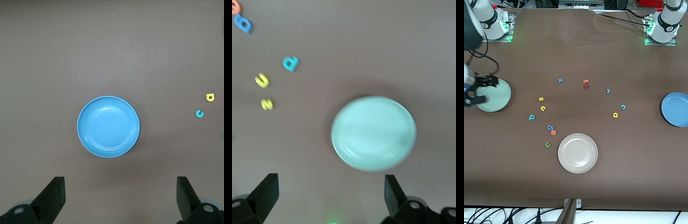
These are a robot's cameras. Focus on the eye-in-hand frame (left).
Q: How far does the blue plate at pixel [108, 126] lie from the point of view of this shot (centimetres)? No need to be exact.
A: 62 cm
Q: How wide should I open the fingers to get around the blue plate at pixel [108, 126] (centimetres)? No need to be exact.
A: 20 cm
